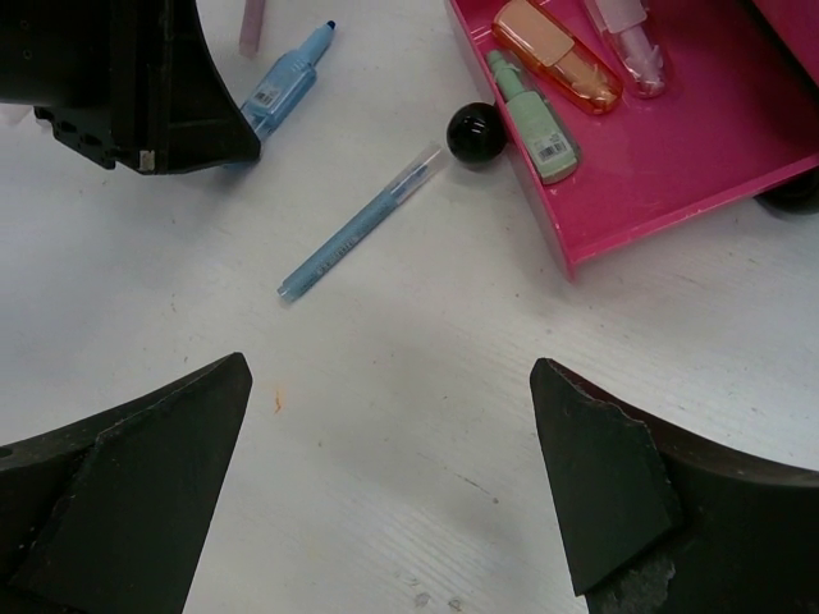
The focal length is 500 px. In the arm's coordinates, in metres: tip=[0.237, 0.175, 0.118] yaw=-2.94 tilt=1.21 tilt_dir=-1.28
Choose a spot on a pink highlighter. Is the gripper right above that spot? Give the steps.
Pink highlighter: at (621, 22)
Spot straight below the gripper: (444, 412)
Error right in the image ~ 0.099 m
Error up in the image ~ 0.188 m
Image right, in the arm's axes = (cos(yaw), sin(yaw)) = (cos(-2.94), sin(-2.94)) = (-0.980, -0.200)
Image up, in the arm's axes = (-sin(yaw), cos(yaw)) = (0.200, -0.980)
Move = error right * image right + error up * image up = 0.099 * (-0.980, -0.200) + 0.188 * (0.200, -0.980) = (-0.059, -0.204) m
Goal = tip + move = (0.237, 0.175) + (-0.059, -0.204) = (0.178, -0.029) m
Distance to move = sqrt((-0.059)**2 + (-0.204)**2) = 0.212 m
Lined up (within 0.02 m)? 0.212 >= 0.02, so no
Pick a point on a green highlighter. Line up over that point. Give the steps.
Green highlighter: at (553, 150)
Spot straight below the gripper: (444, 412)
Error right in the image ~ 0.061 m
Error up in the image ~ 0.121 m
Image right, in the arm's axes = (cos(yaw), sin(yaw)) = (cos(-2.94), sin(-2.94)) = (-0.980, -0.200)
Image up, in the arm's axes = (-sin(yaw), cos(yaw)) = (0.200, -0.980)
Move = error right * image right + error up * image up = 0.061 * (-0.980, -0.200) + 0.121 * (0.200, -0.980) = (-0.036, -0.131) m
Goal = tip + move = (0.237, 0.175) + (-0.036, -0.131) = (0.201, 0.044) m
Distance to move = sqrt((-0.036)**2 + (-0.131)**2) = 0.136 m
Lined up already (within 0.02 m)? 0.136 >= 0.02, so no
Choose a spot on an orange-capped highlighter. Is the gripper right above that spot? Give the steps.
Orange-capped highlighter: at (525, 26)
Spot straight below the gripper: (444, 412)
Error right in the image ~ 0.052 m
Error up in the image ~ 0.199 m
Image right, in the arm's axes = (cos(yaw), sin(yaw)) = (cos(-2.94), sin(-2.94)) = (-0.980, -0.200)
Image up, in the arm's axes = (-sin(yaw), cos(yaw)) = (0.200, -0.980)
Move = error right * image right + error up * image up = 0.052 * (-0.980, -0.200) + 0.199 * (0.200, -0.980) = (-0.011, -0.205) m
Goal = tip + move = (0.237, 0.175) + (-0.011, -0.205) = (0.226, -0.030) m
Distance to move = sqrt((-0.011)**2 + (-0.205)**2) = 0.205 m
Lined up (within 0.02 m)? 0.205 >= 0.02, so no
